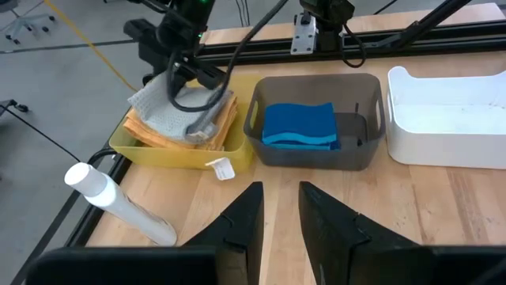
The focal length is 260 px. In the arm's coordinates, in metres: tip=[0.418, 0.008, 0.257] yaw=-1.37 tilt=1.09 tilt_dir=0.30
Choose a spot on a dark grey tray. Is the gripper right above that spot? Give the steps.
Dark grey tray: at (314, 149)
Spot straight below the gripper: below the image
Error right in the image: about 0.039 m
Error up in the image: about 0.183 m
Image right, in the arm's axes = (cos(yaw), sin(yaw)) = (cos(-1.37), sin(-1.37)) = (0.199, -0.980)
Image up, in the arm's axes = (-sin(yaw), cos(yaw)) = (0.980, 0.199)
Move = error right * image right + error up * image up = 0.039 * (0.199, -0.980) + 0.183 * (0.980, 0.199) = (0.187, -0.002) m
Goal = tip + move = (0.418, 0.008) + (0.187, -0.002) = (0.605, 0.006) m
Distance to move = sqrt(0.187^2 + (-0.002)^2) = 0.187 m
Lined up (within 0.02 m)? 0.187 >= 0.02, so no
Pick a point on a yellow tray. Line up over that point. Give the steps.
Yellow tray: at (181, 150)
Spot straight below the gripper: below the image
Error right in the image: about -0.167 m
Error up in the image: about 0.211 m
Image right, in the arm's axes = (cos(yaw), sin(yaw)) = (cos(-1.37), sin(-1.37)) = (0.199, -0.980)
Image up, in the arm's axes = (-sin(yaw), cos(yaw)) = (0.980, 0.199)
Move = error right * image right + error up * image up = -0.167 * (0.199, -0.980) + 0.211 * (0.980, 0.199) = (0.174, 0.206) m
Goal = tip + move = (0.418, 0.008) + (0.174, 0.206) = (0.592, 0.214) m
Distance to move = sqrt(0.174^2 + 0.206^2) = 0.270 m
Lined up before moving (within 0.02 m)? 0.270 >= 0.02, so no
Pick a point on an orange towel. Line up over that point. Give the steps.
Orange towel: at (160, 141)
Spot straight below the gripper: below the image
Error right in the image: about -0.216 m
Error up in the image: about 0.246 m
Image right, in the arm's axes = (cos(yaw), sin(yaw)) = (cos(-1.37), sin(-1.37)) = (0.199, -0.980)
Image up, in the arm's axes = (-sin(yaw), cos(yaw)) = (0.980, 0.199)
Move = error right * image right + error up * image up = -0.216 * (0.199, -0.980) + 0.246 * (0.980, 0.199) = (0.198, 0.261) m
Goal = tip + move = (0.418, 0.008) + (0.198, 0.261) = (0.616, 0.269) m
Distance to move = sqrt(0.198^2 + 0.261^2) = 0.328 m
Lined up before moving (within 0.02 m)? 0.328 >= 0.02, so no
